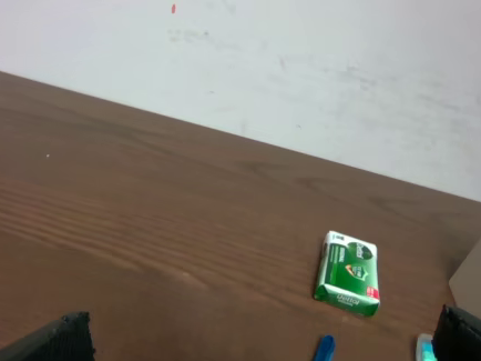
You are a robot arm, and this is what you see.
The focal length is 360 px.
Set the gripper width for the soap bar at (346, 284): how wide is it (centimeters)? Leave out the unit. 5.5
